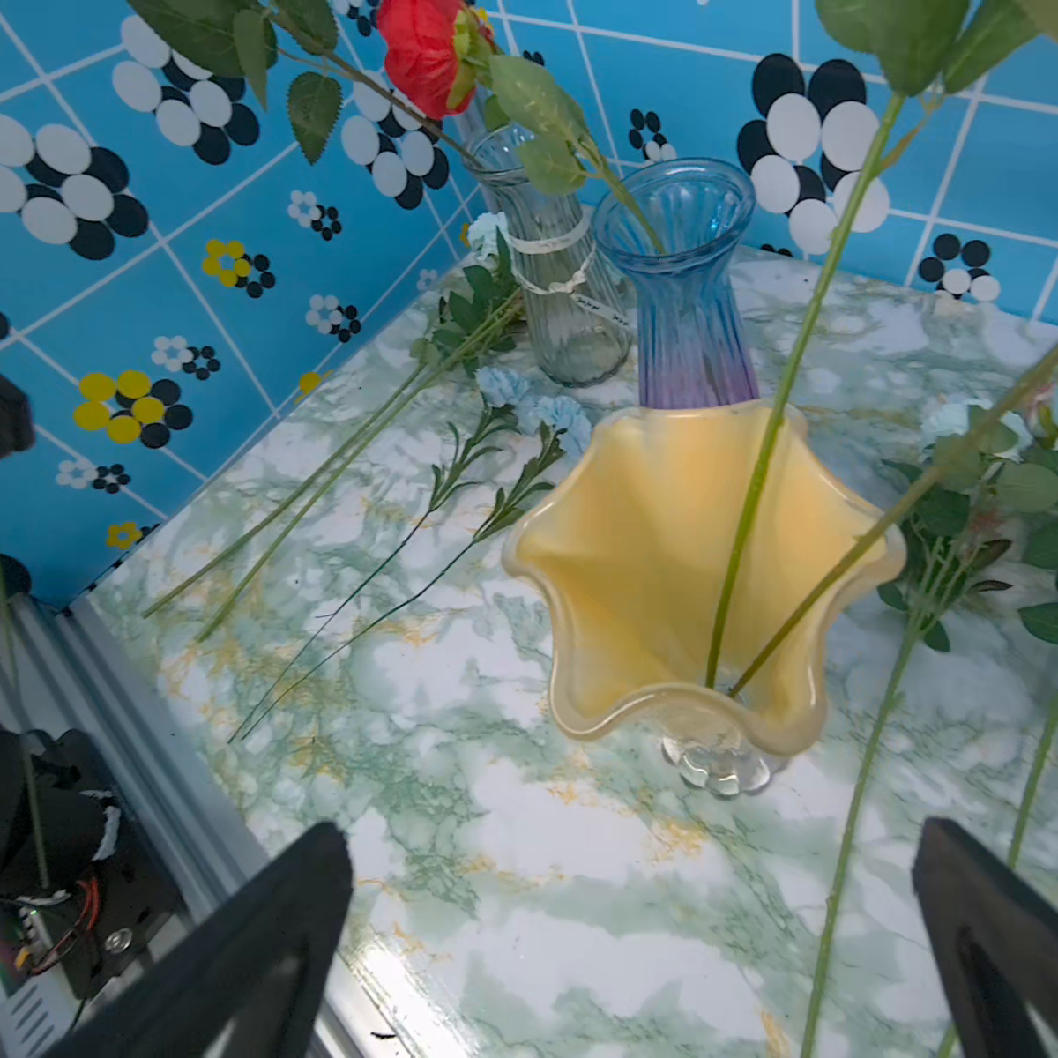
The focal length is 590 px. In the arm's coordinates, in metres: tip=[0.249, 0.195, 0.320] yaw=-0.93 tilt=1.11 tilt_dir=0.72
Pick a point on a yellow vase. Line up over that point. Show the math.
Yellow vase: pixel (622, 548)
Going straight down, the gripper lands at: (702, 949)
Offset right in the image ~ -0.018 m
Offset up in the image ~ 0.138 m
Image right, in the arm's axes = (cos(yaw), sin(yaw)) = (cos(-0.93), sin(-0.93)) = (0.598, -0.802)
Image up, in the arm's axes = (-sin(yaw), cos(yaw)) = (0.802, 0.598)
Move = offset right * image right + offset up * image up = -0.018 * (0.598, -0.802) + 0.138 * (0.802, 0.598) = (0.100, 0.097) m
New position = tip + move = (0.249, 0.195) + (0.100, 0.097) = (0.349, 0.292) m
Length of the move = sqrt(0.100**2 + 0.097**2) = 0.139 m
Lined up before moving (within 0.02 m)? 0.139 >= 0.02, so no
